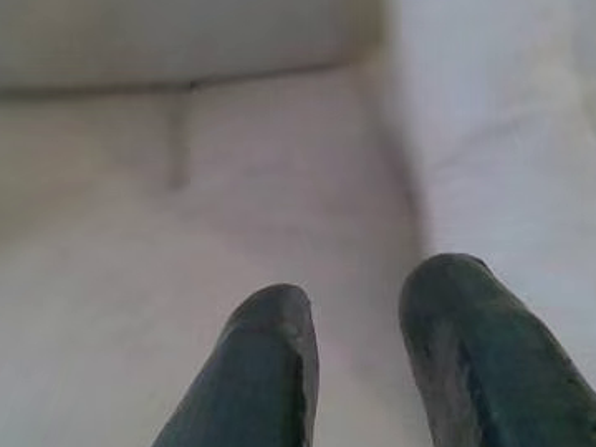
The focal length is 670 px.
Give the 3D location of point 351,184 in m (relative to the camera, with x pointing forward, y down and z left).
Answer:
(0.812, -0.046, -0.065)

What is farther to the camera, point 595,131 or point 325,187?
point 325,187

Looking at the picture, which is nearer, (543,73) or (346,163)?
(543,73)

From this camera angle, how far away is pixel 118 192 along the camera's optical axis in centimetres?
80.2

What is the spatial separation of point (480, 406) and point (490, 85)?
1.609ft

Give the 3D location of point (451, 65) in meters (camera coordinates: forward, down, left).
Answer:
(0.545, -0.128, -0.124)

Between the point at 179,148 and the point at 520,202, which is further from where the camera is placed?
the point at 179,148

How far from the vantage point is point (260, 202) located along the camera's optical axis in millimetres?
793

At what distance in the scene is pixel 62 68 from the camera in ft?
3.03

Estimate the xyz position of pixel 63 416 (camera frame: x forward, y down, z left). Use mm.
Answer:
(539, 157, 190)

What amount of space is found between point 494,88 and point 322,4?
491 millimetres

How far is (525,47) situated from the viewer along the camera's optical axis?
0.52 m

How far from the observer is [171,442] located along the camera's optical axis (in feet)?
0.21

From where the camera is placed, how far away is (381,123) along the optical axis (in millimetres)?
890

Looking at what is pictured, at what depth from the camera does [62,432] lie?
0.53 m

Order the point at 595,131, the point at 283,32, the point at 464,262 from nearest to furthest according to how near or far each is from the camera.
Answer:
the point at 464,262
the point at 595,131
the point at 283,32

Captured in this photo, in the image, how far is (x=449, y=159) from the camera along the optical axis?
1.780 feet

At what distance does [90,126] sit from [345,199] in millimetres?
361

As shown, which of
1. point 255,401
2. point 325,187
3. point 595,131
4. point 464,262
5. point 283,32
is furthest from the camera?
point 283,32

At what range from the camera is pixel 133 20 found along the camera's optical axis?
0.91 m

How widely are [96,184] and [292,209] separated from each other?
241 millimetres

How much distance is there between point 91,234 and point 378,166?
1.151 feet

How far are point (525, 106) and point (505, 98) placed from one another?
0.02 meters
